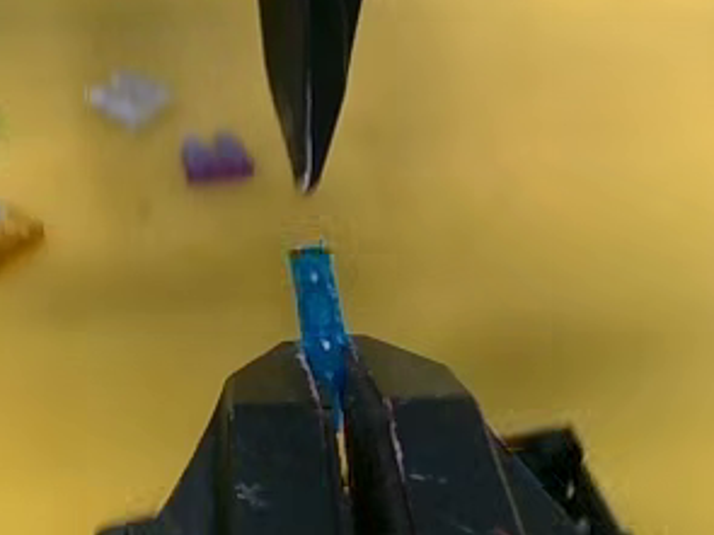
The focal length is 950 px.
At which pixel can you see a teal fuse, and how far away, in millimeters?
(315, 325), 98 millimeters

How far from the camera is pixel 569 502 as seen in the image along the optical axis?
17.3cm

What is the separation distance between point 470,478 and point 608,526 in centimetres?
11.0

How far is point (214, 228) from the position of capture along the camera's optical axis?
242mm

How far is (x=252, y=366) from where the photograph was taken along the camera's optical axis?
0.087 metres

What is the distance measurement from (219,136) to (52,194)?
4.9 centimetres

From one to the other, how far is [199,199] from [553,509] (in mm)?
187

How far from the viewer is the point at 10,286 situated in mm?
217

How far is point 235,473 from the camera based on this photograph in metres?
0.069

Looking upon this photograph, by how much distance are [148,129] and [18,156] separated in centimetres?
3.7

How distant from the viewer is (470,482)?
2.79 inches

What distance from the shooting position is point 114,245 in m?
0.232

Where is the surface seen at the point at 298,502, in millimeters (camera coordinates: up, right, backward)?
(-17, -4, -67)

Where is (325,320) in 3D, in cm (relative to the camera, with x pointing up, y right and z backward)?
(-0.5, -0.3, -9.8)

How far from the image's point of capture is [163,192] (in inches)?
9.72
